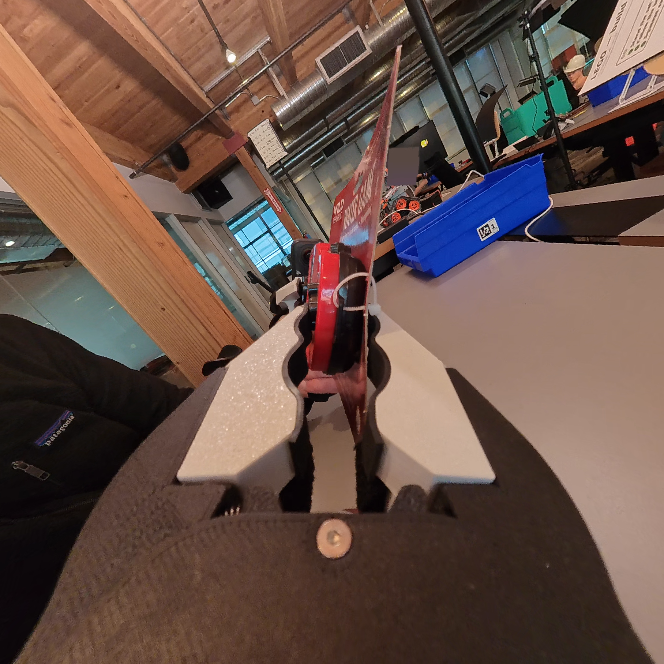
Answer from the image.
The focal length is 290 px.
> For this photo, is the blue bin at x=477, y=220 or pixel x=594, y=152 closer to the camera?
the blue bin at x=477, y=220
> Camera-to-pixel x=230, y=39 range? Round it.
3.5 m
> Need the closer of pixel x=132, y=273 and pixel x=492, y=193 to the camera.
pixel x=492, y=193
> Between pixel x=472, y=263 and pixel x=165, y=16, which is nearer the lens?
pixel x=472, y=263
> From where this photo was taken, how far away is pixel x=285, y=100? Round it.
4.1 m
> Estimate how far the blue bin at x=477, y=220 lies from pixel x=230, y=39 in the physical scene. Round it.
4.5 m
